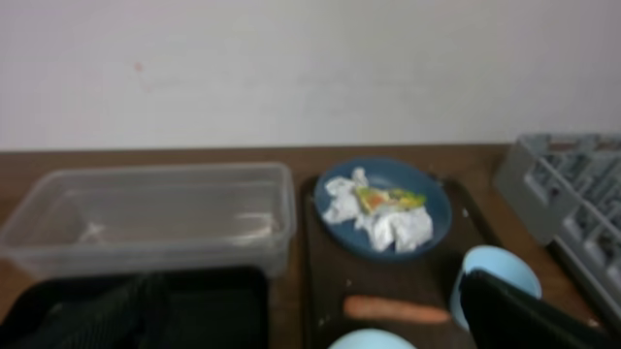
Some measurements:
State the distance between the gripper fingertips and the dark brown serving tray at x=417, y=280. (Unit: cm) 37.7
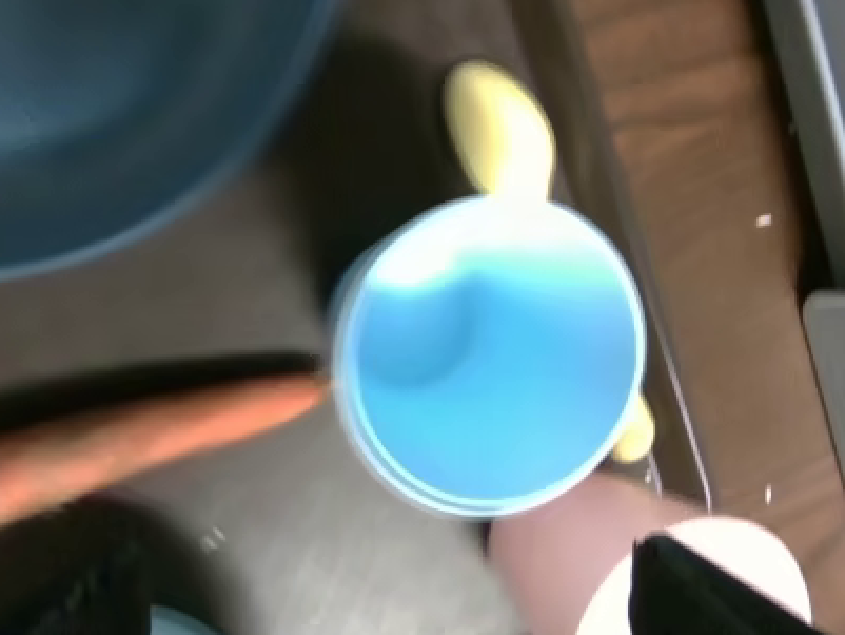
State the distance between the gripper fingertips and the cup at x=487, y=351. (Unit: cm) 12.9
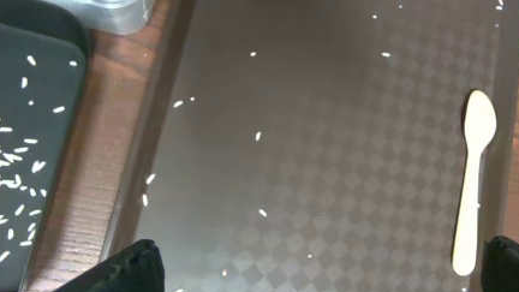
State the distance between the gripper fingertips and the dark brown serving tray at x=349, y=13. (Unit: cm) 25.8
